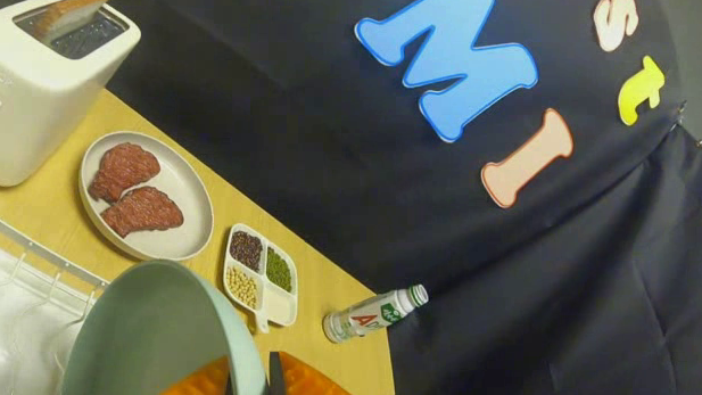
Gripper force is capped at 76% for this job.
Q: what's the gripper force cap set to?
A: 76%
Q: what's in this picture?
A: A tilted view of a wooden table against a black cloth backdrop with colourful letters, with various food items, dishes and a bottle on the table and a pale green dish close to the camera.
Q: i need the depth for the white toaster at pixel <23, 88>
A: 19.1 centimeters
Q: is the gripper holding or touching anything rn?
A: It looks to be gripping the rim of a pale green dish with its orange fingers.
Q: How far does the camera sit from point <245, 279>?
A: 51.0 centimeters
Q: Compute the depth difference, point <454, 107> minus point <23, 17>.
A: 57.0 centimeters
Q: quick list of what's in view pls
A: toaster with bread, plate with two meat pieces, divided dish of beans, bottle, pale green dish, white wire rack, letters on black cloth
